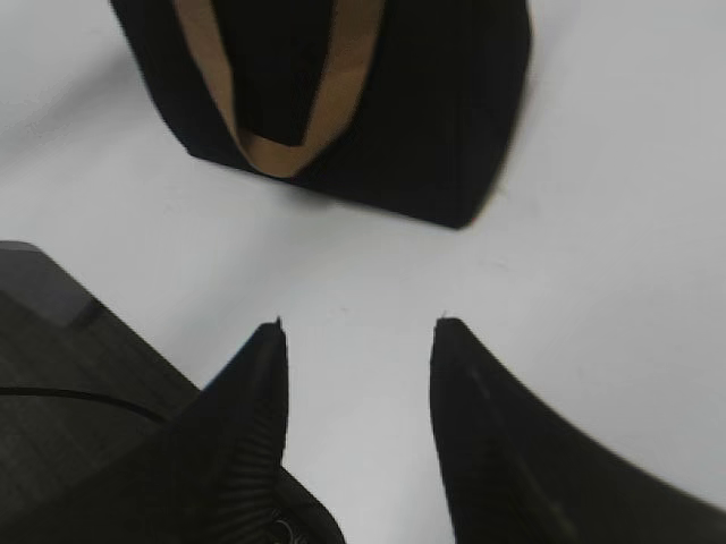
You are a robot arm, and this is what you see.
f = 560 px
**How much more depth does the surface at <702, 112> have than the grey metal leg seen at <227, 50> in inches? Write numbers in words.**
not found

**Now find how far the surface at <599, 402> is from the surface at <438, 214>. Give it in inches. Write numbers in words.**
six inches

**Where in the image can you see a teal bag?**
no teal bag in view

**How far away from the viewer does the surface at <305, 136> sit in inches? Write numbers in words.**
fifteen inches

